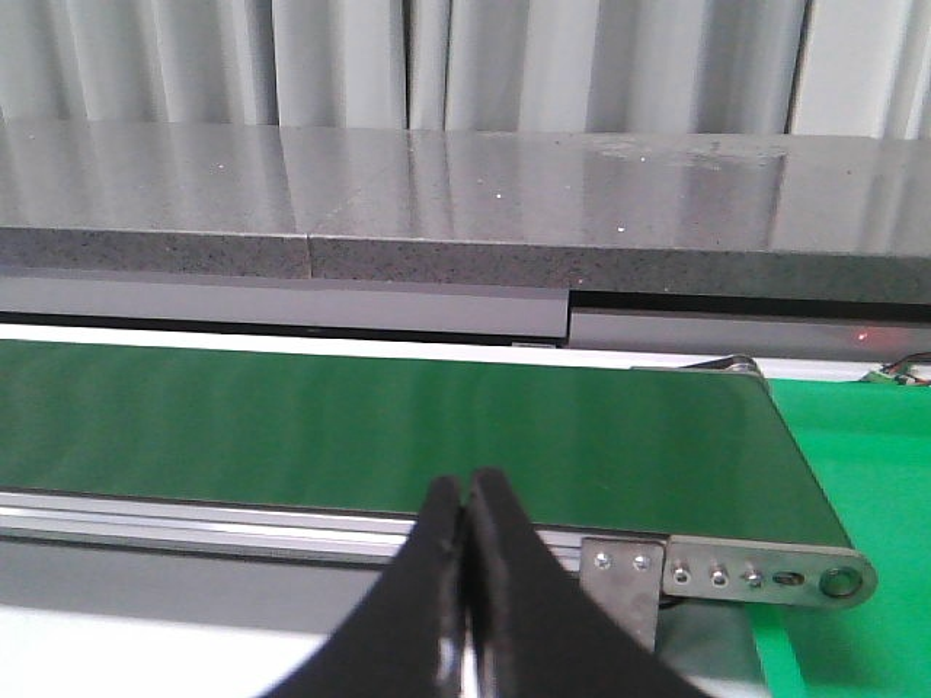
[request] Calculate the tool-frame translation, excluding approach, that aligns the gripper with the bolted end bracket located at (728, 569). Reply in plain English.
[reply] Shift 4.1 inches right and 4.8 inches down.
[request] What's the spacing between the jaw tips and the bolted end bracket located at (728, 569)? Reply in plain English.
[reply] It's 8.4 inches.
